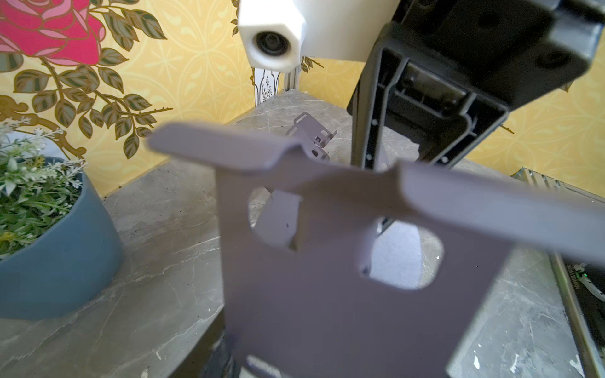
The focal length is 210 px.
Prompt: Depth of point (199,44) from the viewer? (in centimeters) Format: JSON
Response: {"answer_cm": 42}

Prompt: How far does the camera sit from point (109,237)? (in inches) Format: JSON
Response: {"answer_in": 10}

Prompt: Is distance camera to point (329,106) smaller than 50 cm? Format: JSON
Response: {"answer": false}

